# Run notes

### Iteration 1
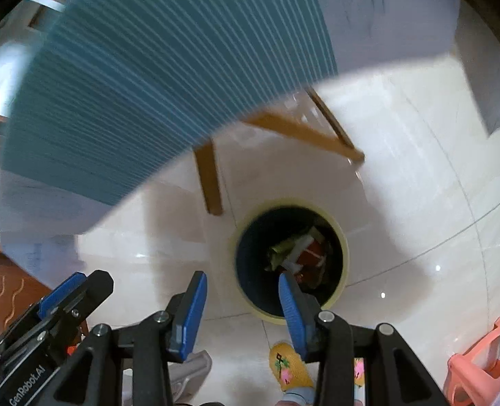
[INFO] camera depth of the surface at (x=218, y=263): 0.709 m.

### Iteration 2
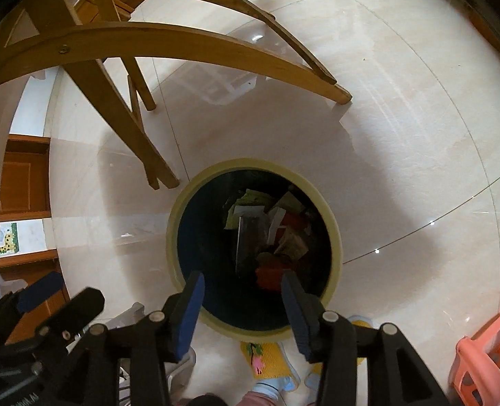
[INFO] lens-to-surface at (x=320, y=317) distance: 0.076 m.
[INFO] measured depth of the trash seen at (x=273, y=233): 0.382 m.
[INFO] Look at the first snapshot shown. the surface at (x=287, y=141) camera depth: 0.705 m.

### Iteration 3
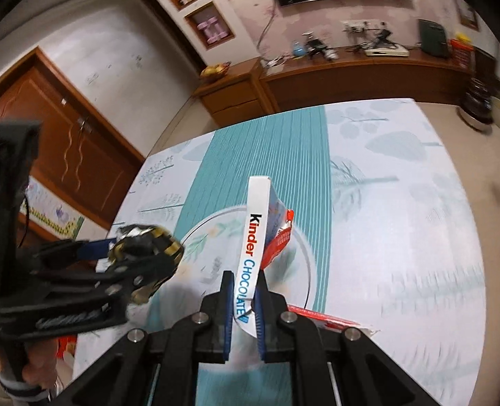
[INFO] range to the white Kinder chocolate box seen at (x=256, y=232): 0.112 m.
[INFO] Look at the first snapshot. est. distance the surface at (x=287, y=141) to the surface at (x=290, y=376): 0.758 m.
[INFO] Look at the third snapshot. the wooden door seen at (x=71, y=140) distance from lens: 1.446 m.
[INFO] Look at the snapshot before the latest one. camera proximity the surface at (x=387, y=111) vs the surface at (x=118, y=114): The surface at (x=118, y=114).
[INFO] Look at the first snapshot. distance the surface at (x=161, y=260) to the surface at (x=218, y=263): 0.301 m.
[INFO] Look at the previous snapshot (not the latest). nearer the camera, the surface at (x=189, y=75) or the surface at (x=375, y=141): The surface at (x=375, y=141).
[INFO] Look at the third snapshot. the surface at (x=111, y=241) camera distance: 0.162 m.
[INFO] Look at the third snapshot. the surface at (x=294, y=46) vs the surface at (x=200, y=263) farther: The surface at (x=294, y=46).
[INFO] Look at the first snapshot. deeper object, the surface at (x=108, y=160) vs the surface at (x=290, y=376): The surface at (x=290, y=376).
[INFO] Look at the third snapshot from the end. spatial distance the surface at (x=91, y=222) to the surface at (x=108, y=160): 0.111 m.
